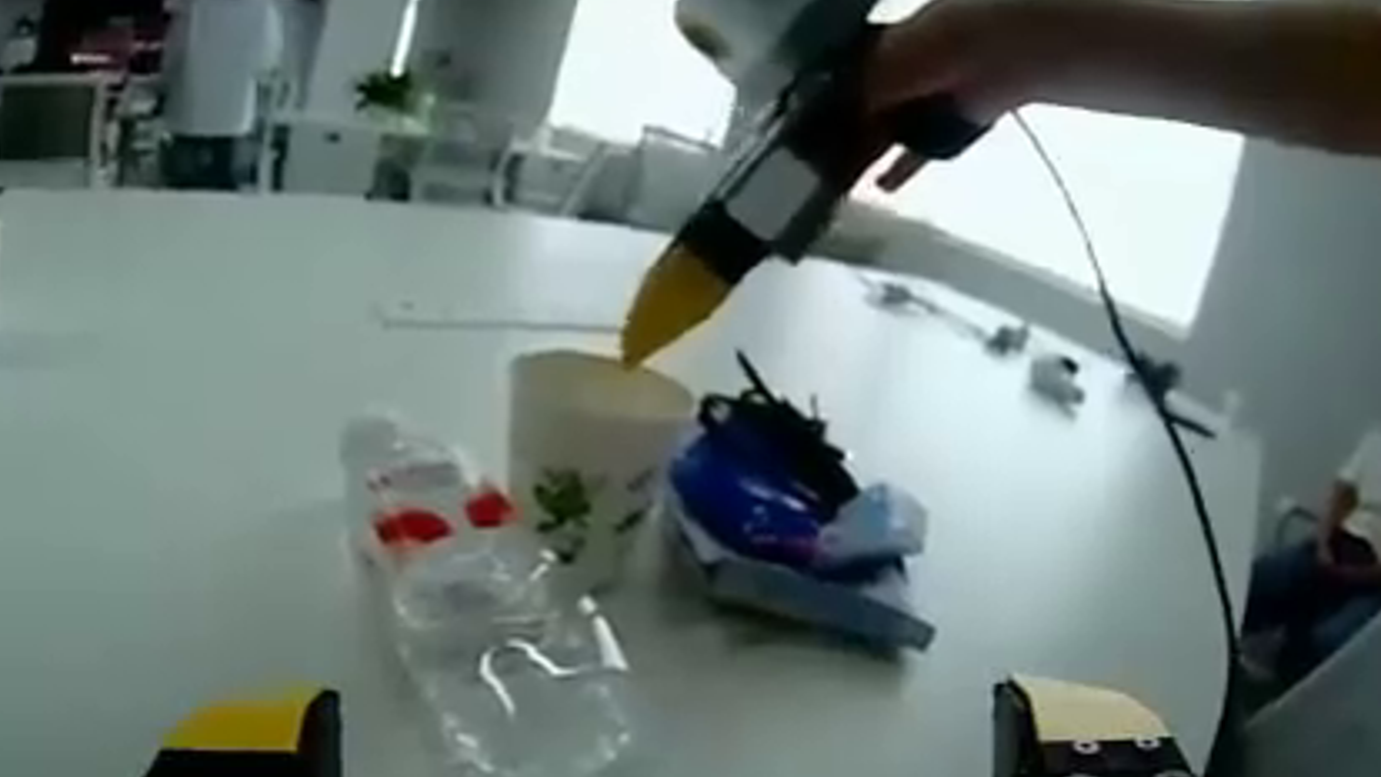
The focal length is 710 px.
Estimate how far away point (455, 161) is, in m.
3.208
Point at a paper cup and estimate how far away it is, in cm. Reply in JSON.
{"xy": [595, 425], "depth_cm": 24.3}
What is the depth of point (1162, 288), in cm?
193.8
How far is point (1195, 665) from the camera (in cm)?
30.5
